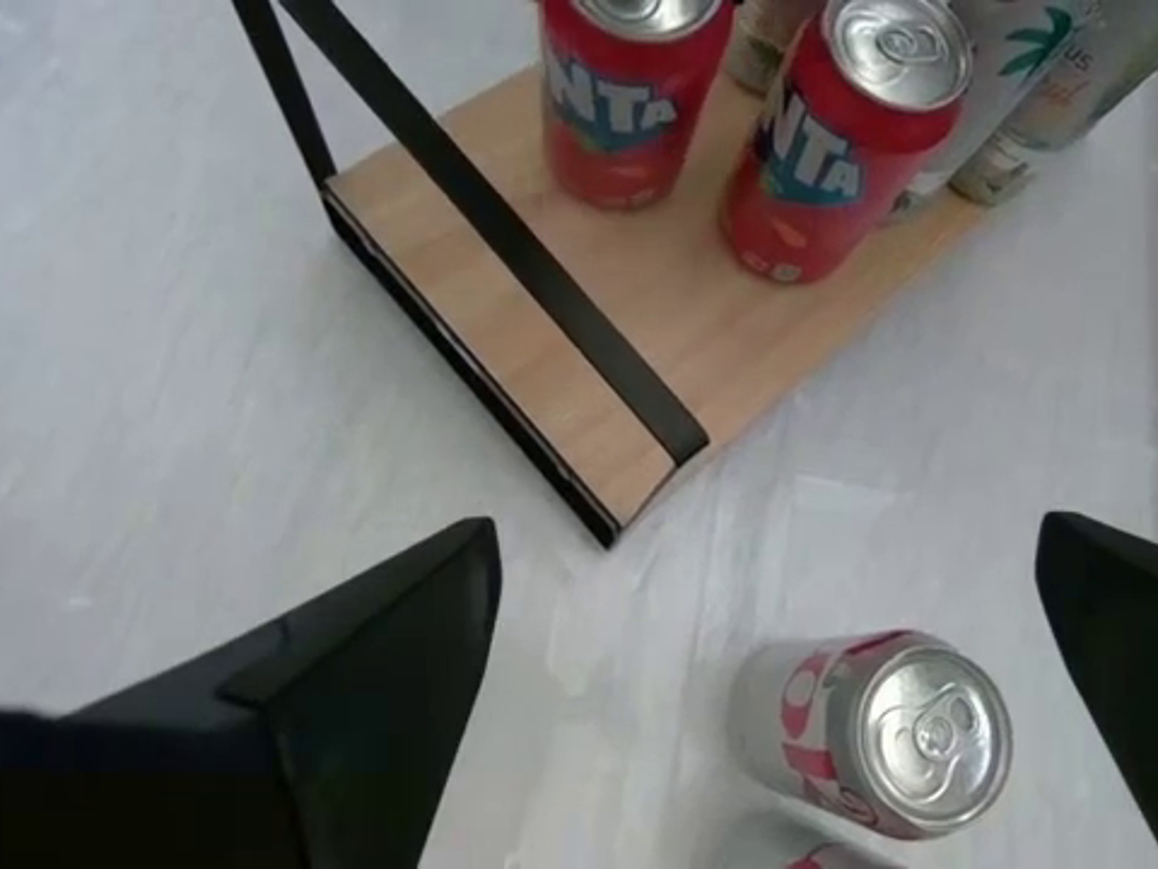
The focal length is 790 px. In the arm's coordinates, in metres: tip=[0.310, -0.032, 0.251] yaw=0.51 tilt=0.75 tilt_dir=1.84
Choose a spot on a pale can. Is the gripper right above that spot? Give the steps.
Pale can: at (884, 735)
Spot straight below the gripper: (589, 685)
Gap right in the image: about 0.082 m
Gap up in the image: about -0.022 m
Image right, in the arm's axes = (cos(yaw), sin(yaw)) = (cos(0.51), sin(0.51)) = (0.873, 0.488)
Image up, in the arm's axes = (-sin(yaw), cos(yaw)) = (-0.488, 0.873)
Move = gap right * image right + gap up * image up = 0.082 * (0.873, 0.488) + (-0.022) * (-0.488, 0.873) = (0.082, 0.021) m
Target = tip + move = (0.310, -0.032) + (0.082, 0.021) = (0.392, -0.011) m
Length of the move = sqrt(0.082^2 + 0.021^2) = 0.085 m
Lined up (within 0.02 m)? 0.085 >= 0.02, so no
